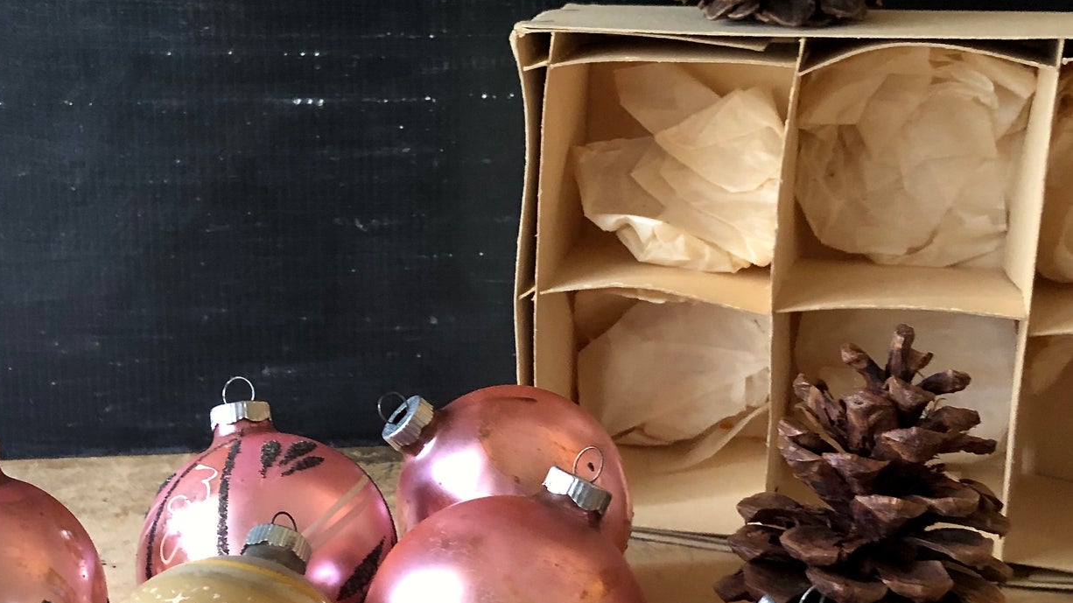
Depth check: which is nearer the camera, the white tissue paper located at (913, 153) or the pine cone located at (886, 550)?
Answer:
pine cone
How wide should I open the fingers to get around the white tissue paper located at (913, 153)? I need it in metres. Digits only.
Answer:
0.073
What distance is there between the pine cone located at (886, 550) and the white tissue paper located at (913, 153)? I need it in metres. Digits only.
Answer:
0.150
